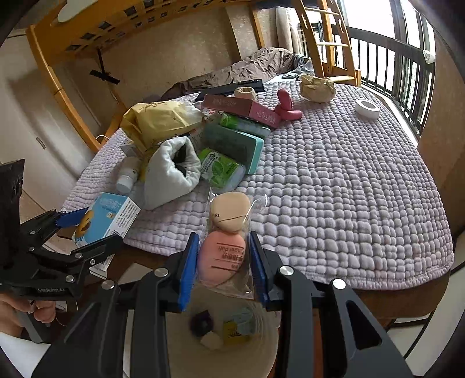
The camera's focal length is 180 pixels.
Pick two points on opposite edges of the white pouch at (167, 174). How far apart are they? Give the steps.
Physical size ≈ 5.5 cm
Edge pixels: (156, 150), (178, 197)
Apparent size = √((178 - 156)² + (197 - 150)²) = 52 px
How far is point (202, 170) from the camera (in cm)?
20.3
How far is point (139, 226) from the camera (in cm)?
19.8
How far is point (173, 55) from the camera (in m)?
1.717
